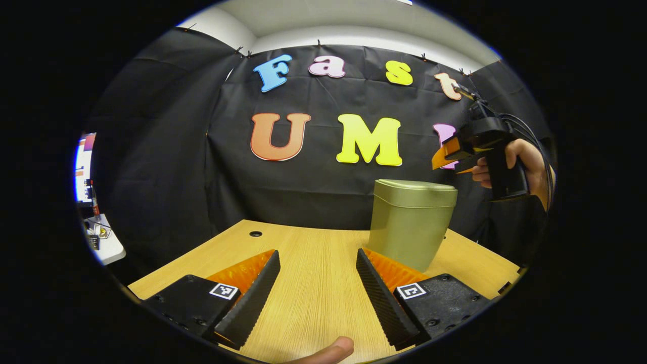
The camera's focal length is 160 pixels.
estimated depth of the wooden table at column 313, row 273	34.6 centimeters
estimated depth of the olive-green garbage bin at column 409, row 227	28.3 centimeters
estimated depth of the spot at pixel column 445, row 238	51.7 centimeters
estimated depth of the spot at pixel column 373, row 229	42.1 centimeters
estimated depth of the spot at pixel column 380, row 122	73.6 centimeters
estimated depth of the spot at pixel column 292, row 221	73.5 centimeters
